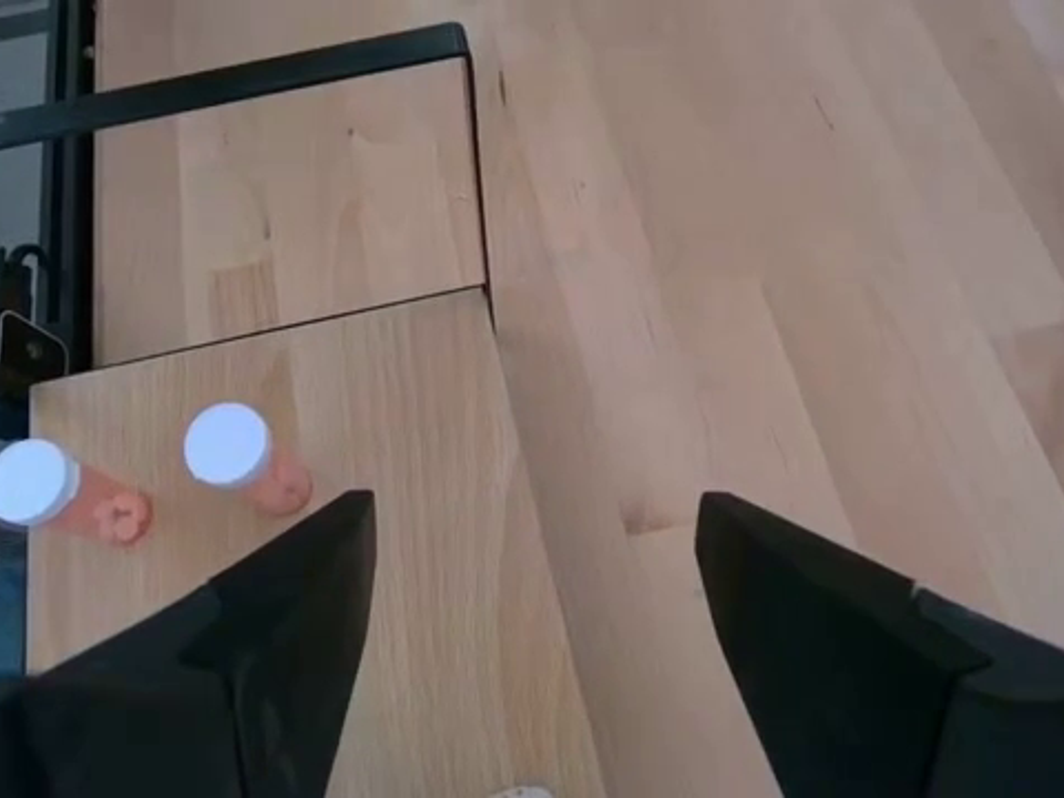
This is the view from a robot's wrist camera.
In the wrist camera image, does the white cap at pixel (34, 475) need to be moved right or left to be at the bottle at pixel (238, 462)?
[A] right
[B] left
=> A
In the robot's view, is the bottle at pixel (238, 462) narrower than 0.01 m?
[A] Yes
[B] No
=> B
